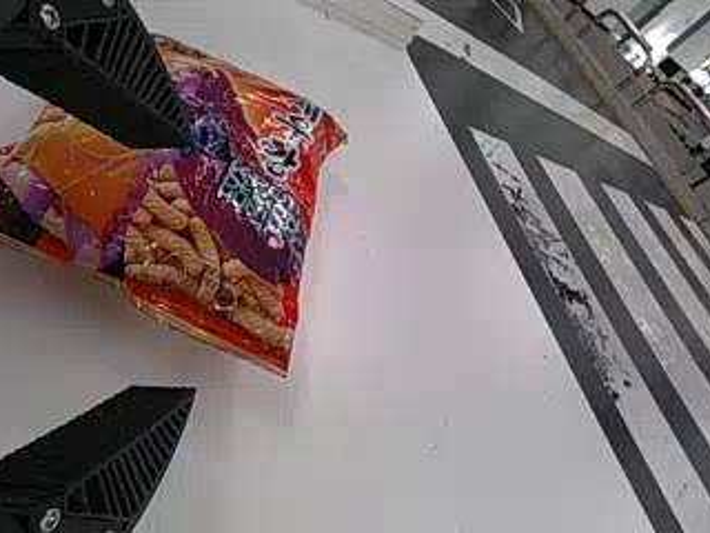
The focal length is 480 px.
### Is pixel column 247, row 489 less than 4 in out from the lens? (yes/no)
no

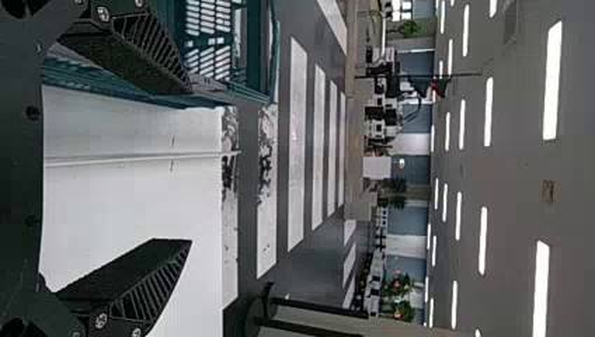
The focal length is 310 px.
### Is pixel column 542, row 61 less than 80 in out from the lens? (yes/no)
no

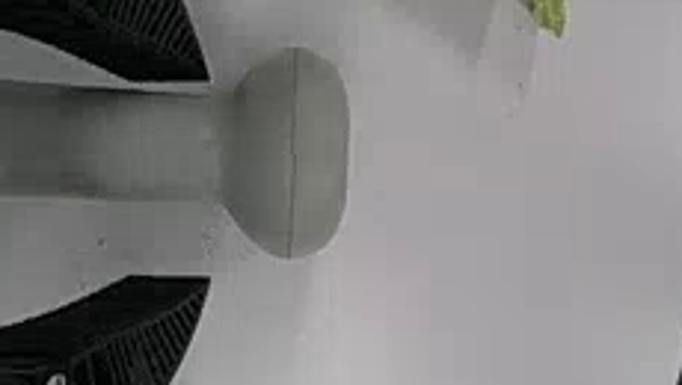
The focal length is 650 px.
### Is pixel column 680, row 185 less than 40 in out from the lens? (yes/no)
yes

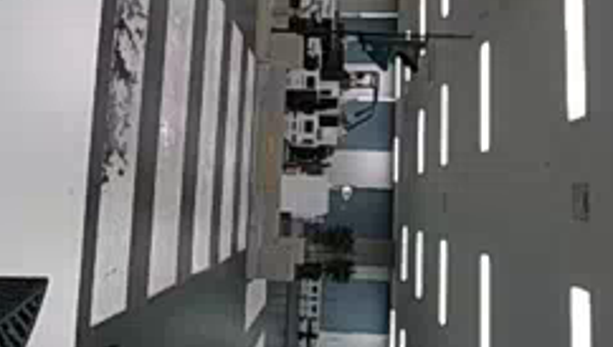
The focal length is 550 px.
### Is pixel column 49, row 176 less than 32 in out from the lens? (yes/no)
yes

